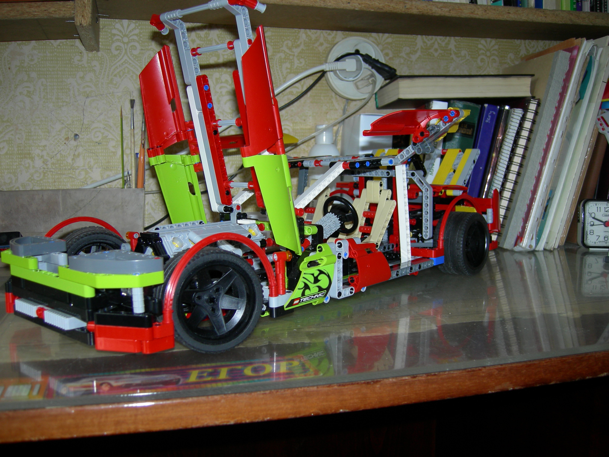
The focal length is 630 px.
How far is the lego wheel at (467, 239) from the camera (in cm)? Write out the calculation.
Edge pixels: (464, 211), (464, 275)
Actual span ~ 6.8 cm
Apparent span = 275 - 211 = 64 px
Distance from the camera = focal length * actual span / apparent span = 630 * 6.8 / 64 = 66.9 cm
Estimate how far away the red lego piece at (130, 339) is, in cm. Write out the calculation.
Edge pixels: (87, 329), (174, 329)
Actual span ~ 5.6 cm
Apparent span = 174 - 87 = 87 px
Distance from the camera = focal length * actual span / apparent span = 630 * 5.6 / 87 = 40.6 cm
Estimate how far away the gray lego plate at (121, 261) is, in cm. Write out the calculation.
Edge pixels: (68, 260), (163, 263)
Actual span ~ 6.3 cm
Apparent span = sqrt((163 - 68)**2 + (263 - 260)**2) = 95 px
Distance from the camera = focal length * actual span / apparent span = 630 * 6.3 / 95 = 41.8 cm
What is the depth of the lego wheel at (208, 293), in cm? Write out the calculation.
Edge pixels: (153, 295), (262, 295)
Actual span ~ 7.5 cm
Apparent span = 262 - 153 = 109 px
Distance from the camera = focal length * actual span / apparent span = 630 * 7.5 / 109 = 43.3 cm
